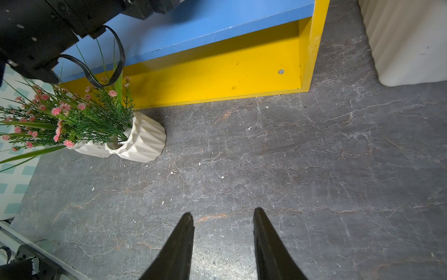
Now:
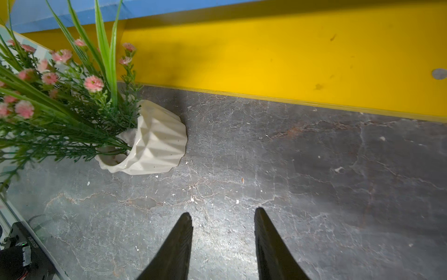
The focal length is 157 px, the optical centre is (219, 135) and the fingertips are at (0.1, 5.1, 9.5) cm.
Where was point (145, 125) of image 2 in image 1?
[137, 122]
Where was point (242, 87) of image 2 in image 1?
[196, 97]
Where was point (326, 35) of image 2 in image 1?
[234, 62]
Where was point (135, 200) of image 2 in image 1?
[131, 187]
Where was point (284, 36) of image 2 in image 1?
[214, 66]
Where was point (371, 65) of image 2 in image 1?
[256, 73]
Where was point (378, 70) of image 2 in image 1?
[259, 74]
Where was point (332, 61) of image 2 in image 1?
[238, 74]
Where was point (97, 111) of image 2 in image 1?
[110, 113]
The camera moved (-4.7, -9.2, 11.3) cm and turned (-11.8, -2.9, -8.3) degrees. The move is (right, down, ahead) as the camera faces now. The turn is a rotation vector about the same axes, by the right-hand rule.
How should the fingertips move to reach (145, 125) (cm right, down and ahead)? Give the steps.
Match in image 1: (137, 122)
Lens distortion: small
Corrected for the turn = (137, 122) rotated by (11.8, 2.9, 8.3) degrees = (148, 78)
Disparity in y = 78 − 125 = -47 px
Pixels from centre = 78 − 135 = -57 px
Depth = (focal length × move down − pixels from centre × move ahead) / disparity = (157 × (-9.2) − (-57) × 11.3) / (-47) = (-1444.4 − (-644.1)) / (-47) = -800.3 / (-47) = 17.0 cm
Right of the camera = (x − centre x) × depth / focal length = (145 − 219) × 17.0 / 157 = -8.0 cm
Down from the camera = (y − centre y) × depth / focal length = (125 − 135) × 17.0 / 157 = -1.1 cm
Offset = (right, down, depth) − fingertips = (-8.0, -1.1, 17.0) − (0.1, 5.1, 9.5) = (-8.1, -6.2, 7.5) cm
Would the fingertips close on that exact spot? no
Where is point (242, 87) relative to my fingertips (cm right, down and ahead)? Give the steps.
Match in image 1: (196, 97)
Lens distortion: small
Corrected for the turn = (196, 97) rotated by (11.8, 2.9, 8.3) degrees = (211, 58)
Disparity in x = 211 − 242 = -31 px
Pixels from centre = 211 − 219 = -8 px
Depth = (focal length × move right − pixels from centre × move ahead) / disparity = (157 × (-4.7) − (-8) × 11.3) / (-31) = (-737.9 − (-90.4)) / (-31) = -647.5 / (-31) = 20.9 cm
Right of the camera ≈ 3.1 cm
Down from the camera ≈ -6.0 cm
Offset = (right, down, depth) − fingertips = (3.1, -6.0, 20.9) − (0.1, 5.1, 9.5) = (3.0, -11.1, 11.4) cm
Would the fingertips close on that exact spot? no
